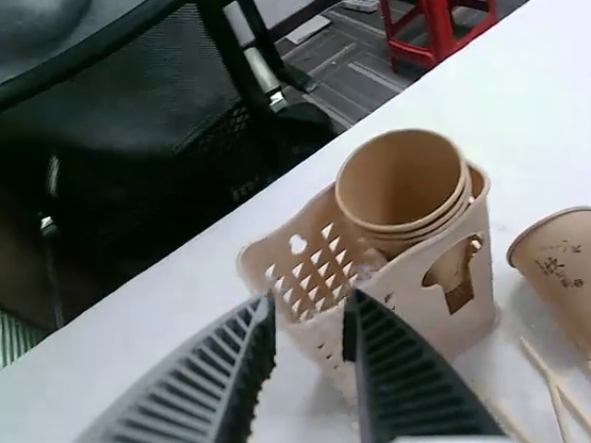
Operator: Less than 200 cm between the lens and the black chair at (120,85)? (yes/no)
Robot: yes
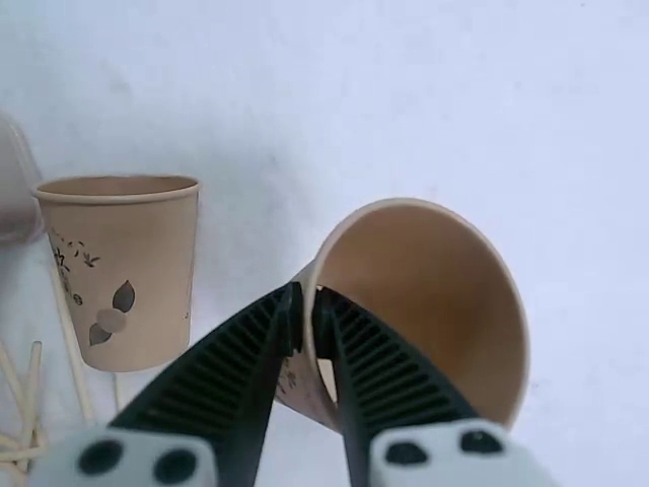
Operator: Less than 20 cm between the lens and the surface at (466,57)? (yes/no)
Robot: no
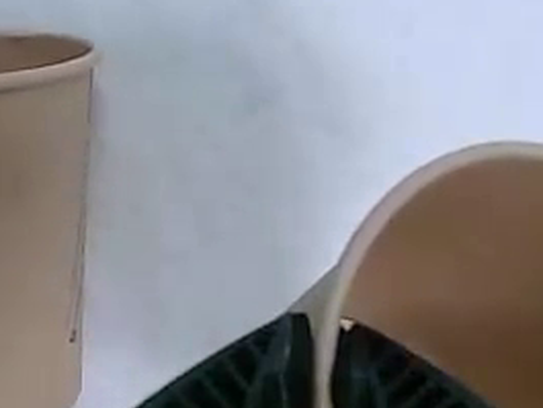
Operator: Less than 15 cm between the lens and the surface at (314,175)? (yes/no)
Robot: no
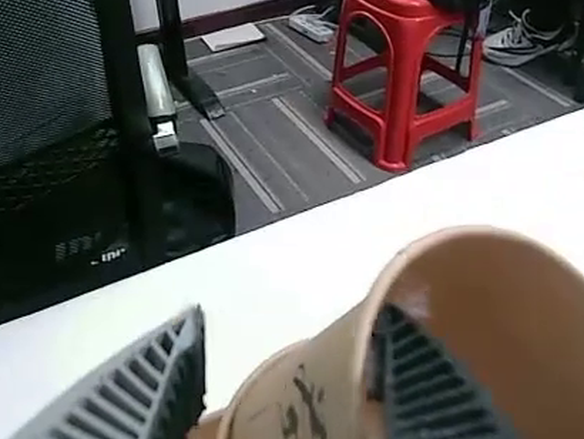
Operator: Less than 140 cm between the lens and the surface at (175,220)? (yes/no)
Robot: yes
